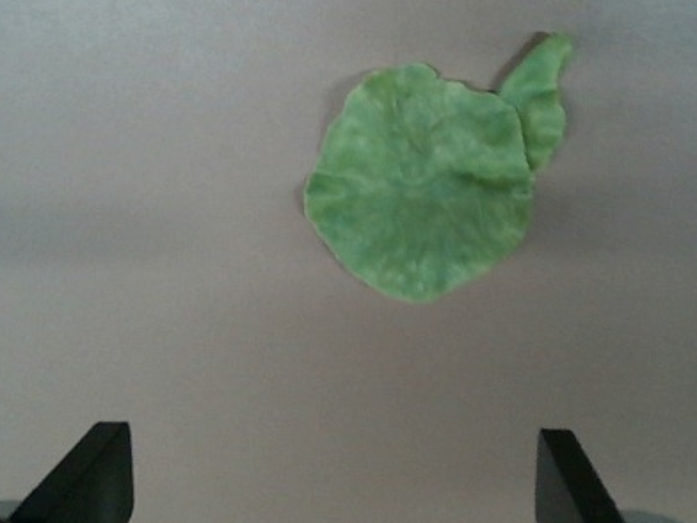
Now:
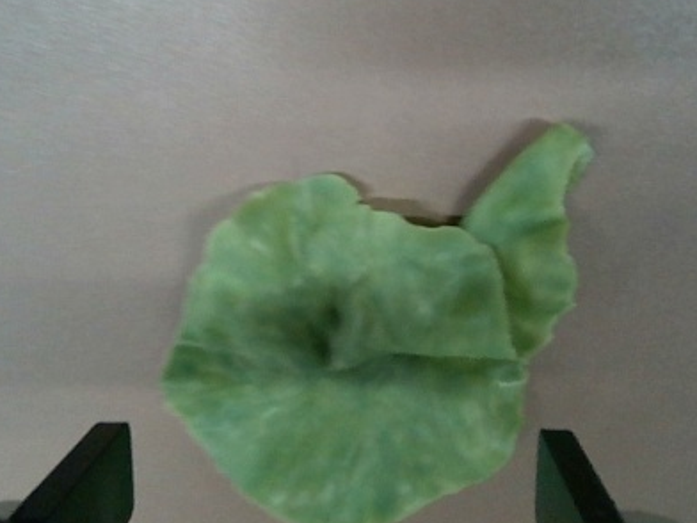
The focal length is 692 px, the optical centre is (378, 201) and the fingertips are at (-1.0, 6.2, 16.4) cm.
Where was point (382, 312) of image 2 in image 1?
[448, 146]
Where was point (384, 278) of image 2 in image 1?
[450, 123]
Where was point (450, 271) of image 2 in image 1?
[490, 120]
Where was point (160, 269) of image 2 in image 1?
[308, 121]
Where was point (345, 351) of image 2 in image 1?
[423, 172]
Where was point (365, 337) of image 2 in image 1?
[436, 162]
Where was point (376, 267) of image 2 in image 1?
[445, 117]
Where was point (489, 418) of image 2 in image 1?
[510, 215]
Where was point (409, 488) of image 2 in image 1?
[458, 267]
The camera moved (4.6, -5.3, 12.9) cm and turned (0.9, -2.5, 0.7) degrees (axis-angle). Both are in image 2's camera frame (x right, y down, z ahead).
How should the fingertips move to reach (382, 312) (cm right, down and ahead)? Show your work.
Match in image 1: (448, 146)
Lens distortion: small
With the camera's turn undone = (448, 146) rotated by (-0.9, 2.5, -0.7) degrees = (478, 156)
Shift in y = 156 − 312 = -156 px
Pixels from centre = 156 − 201 = -45 px
Depth = (focal length × move down − pixels from centre × move ahead) / shift = (692 × (-5.3) − (-45) × 12.9) / (-156) = (-3667.6 − (-580.5)) / (-156) = -3087.1 / (-156) = 19.8 cm
Right of the camera = (x − centre x) × depth / focal length = (382 − 378) × 19.8 / 692 = 0.1 cm
Down from the camera = (y − centre y) × depth / focal length = (312 − 201) × 19.8 / 692 = 3.2 cm
Offset = (right, down, depth) − fingertips = (0.1, 3.2, 19.8) − (-1.0, 6.2, 16.4) = (1.1, -3.0, 3.4) cm
Would closing now pinch that exact spot? no
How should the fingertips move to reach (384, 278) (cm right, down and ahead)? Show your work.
Match in image 1: (450, 123)
Lens distortion: small
With the camera's turn undone = (450, 123) rotated by (-0.9, 2.5, -0.7) degrees = (480, 133)
Shift in y = 133 − 278 = -145 px
Pixels from centre = 133 − 201 = -68 px
Depth = (focal length × move down − pixels from centre × move ahead) / shift = (692 × (-5.3) − (-68) × 12.9) / (-145) = (-3667.6 − (-877.2)) / (-145) = -2790.4 / (-145) = 19.2 cm
Right of the camera = (x − centre x) × depth / focal length = (384 − 378) × 19.2 / 692 = 0.2 cm
Down from the camera = (y − centre y) × depth / focal length = (278 − 201) × 19.2 / 692 = 2.1 cm
Offset = (right, down, depth) − fingertips = (0.2, 2.1, 19.2) − (-1.0, 6.2, 16.4) = (1.2, -4.1, 2.8) cm
Would closing now pinch that exact spot? no
